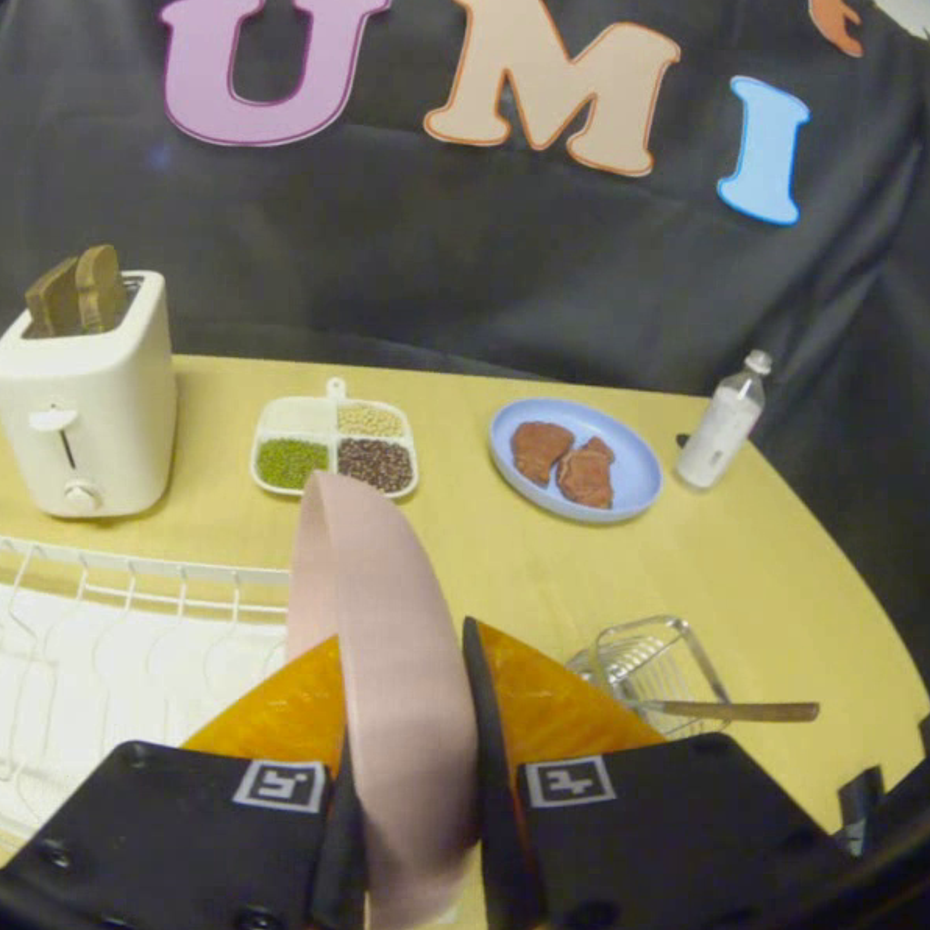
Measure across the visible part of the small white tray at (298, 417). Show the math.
True size: about 17.0 cm
Edges: (255, 436), (413, 439)
Apparent size = sqrt((413 - 255)^2 + (439 - 436)^2) = 158 px
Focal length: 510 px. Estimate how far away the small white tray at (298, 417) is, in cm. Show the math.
Distance from the camera = focal length * true size / apparent size = 510 * 17.0 / 158 = 54.9 cm
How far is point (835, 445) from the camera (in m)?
0.85
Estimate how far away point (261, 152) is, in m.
0.61
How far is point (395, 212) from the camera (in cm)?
69.4
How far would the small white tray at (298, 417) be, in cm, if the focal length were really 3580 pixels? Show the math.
Distance from the camera = focal length * true size / apparent size = 3580 * 17.0 / 158 = 385.2 cm
